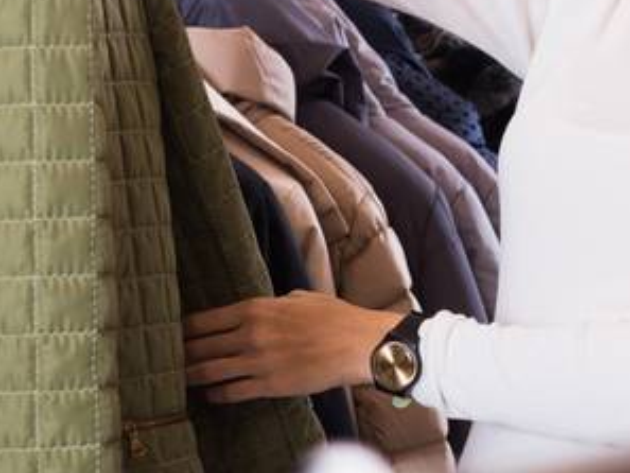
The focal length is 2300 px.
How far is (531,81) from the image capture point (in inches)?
67.4

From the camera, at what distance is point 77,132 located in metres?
1.39

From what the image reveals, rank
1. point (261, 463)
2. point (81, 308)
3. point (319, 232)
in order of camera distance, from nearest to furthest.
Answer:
point (81, 308) < point (261, 463) < point (319, 232)

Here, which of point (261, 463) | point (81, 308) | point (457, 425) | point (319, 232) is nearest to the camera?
point (81, 308)

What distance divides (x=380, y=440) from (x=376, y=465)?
4.82ft

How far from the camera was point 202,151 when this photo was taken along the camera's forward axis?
164 cm

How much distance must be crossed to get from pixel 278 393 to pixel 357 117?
0.91m

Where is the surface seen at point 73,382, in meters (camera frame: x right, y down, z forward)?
(-0.15, 0.09, 1.40)

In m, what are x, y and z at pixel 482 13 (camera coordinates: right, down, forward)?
(0.13, -0.17, 1.78)

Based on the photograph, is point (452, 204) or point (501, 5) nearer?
point (501, 5)

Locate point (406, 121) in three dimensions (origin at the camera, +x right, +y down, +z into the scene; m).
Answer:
(0.10, -0.13, 2.61)

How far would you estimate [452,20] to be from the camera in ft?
5.87

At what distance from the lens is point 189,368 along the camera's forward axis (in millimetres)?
1628

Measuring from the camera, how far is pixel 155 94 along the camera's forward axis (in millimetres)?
1546

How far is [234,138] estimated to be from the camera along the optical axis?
2.10 metres

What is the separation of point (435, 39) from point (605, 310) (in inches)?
67.7

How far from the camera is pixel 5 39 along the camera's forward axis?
140 cm

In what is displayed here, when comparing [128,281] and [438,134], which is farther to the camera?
[438,134]

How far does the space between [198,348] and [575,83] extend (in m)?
0.33

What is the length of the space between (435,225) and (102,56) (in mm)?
937

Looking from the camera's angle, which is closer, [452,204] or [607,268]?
[607,268]

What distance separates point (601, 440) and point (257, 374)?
0.26m

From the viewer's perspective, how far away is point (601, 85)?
1628 mm
